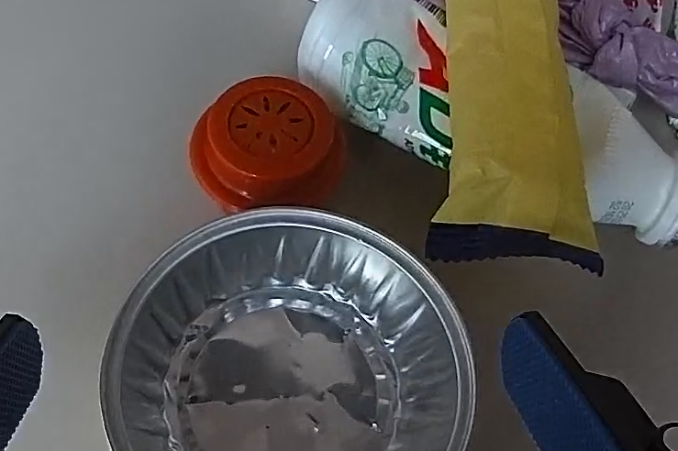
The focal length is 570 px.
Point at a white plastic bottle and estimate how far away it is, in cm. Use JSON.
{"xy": [372, 49], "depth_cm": 16.2}
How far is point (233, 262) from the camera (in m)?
0.13
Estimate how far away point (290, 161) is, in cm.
14.5
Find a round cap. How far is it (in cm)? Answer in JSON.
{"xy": [270, 144], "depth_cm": 14.8}
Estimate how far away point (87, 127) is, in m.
0.19
